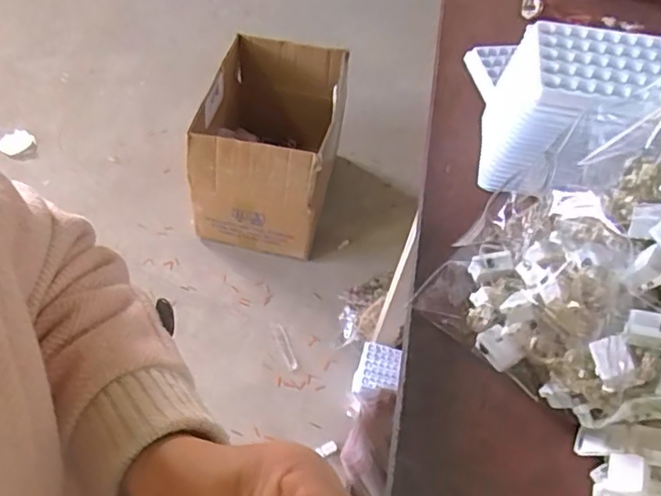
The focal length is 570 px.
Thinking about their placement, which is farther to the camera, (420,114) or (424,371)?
(420,114)

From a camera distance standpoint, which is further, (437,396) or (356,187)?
(356,187)

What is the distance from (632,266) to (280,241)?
98.3cm

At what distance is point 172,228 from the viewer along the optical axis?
4.377 ft

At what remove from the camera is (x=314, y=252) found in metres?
1.386

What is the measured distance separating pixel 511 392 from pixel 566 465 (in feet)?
0.167

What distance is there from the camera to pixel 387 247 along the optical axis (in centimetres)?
134.3

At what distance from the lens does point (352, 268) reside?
131.7 cm

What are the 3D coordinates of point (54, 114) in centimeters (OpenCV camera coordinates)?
(-79.4, -38.7, 157.9)

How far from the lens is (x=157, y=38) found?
6.127ft

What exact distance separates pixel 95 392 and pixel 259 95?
1.195 meters

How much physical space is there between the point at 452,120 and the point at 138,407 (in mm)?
391

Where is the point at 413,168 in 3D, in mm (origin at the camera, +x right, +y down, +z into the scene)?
(206, -203, 1517)

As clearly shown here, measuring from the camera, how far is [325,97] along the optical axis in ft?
4.475

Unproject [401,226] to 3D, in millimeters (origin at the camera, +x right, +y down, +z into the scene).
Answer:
(162, -49, 1389)

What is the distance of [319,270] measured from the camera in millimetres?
1316

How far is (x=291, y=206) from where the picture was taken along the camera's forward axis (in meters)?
1.181

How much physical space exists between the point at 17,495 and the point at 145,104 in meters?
1.480

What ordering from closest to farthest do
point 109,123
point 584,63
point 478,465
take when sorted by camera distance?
point 478,465 < point 584,63 < point 109,123

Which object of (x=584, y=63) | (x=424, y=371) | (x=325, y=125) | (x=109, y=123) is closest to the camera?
(x=424, y=371)

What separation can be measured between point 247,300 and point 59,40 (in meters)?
1.167

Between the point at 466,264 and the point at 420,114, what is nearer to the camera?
the point at 466,264

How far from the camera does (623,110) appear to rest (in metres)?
0.414
